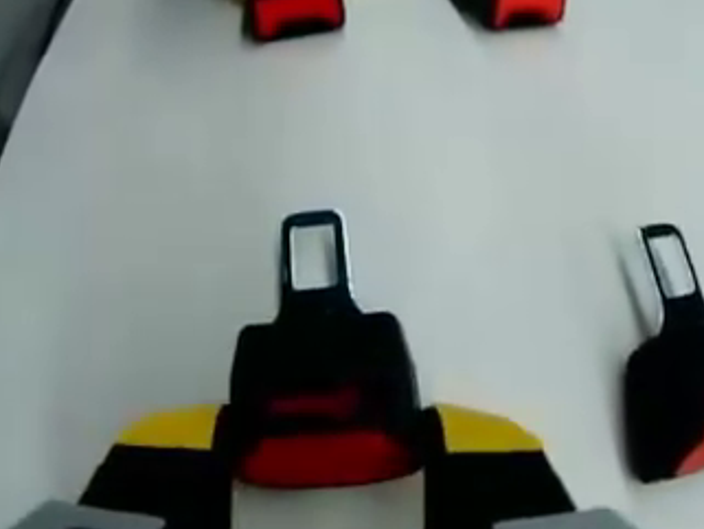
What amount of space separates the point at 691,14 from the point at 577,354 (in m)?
0.282

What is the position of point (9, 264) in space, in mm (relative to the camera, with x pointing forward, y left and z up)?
(162, 148, -5)

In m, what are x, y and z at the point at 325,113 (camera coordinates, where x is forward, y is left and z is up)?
(0.192, 0.011, 0.065)

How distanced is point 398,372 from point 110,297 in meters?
0.107

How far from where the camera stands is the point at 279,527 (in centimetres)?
11.7

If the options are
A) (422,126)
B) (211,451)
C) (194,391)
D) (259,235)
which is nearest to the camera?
(211,451)

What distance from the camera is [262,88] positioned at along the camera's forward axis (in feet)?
0.663

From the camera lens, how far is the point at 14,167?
190 mm

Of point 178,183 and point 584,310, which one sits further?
point 178,183

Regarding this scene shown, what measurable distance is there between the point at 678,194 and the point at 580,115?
5.8 centimetres

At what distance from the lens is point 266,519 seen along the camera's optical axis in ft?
0.388

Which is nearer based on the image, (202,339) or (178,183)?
(202,339)

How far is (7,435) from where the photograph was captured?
127 millimetres

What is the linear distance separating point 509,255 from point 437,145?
0.180 ft

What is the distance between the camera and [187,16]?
0.242m

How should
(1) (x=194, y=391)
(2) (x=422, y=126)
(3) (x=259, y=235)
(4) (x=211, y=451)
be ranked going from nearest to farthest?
1. (4) (x=211, y=451)
2. (1) (x=194, y=391)
3. (3) (x=259, y=235)
4. (2) (x=422, y=126)

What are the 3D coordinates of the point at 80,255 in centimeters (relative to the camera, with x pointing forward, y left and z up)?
(16.3, 10.8, 0.1)

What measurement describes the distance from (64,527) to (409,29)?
0.803 ft

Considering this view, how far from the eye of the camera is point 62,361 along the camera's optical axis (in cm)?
14.2

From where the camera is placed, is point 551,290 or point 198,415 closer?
point 198,415

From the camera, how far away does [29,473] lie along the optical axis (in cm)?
12.1

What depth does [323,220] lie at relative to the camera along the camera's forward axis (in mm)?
161

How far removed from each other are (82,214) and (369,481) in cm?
15.4
